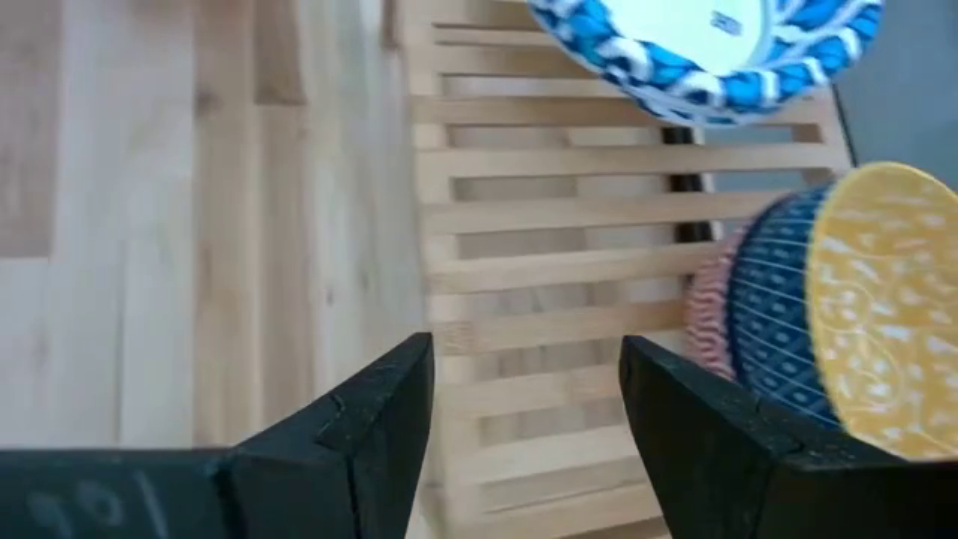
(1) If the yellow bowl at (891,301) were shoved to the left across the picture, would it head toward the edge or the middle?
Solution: The middle.
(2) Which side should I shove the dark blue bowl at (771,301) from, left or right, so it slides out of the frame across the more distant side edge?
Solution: Right.
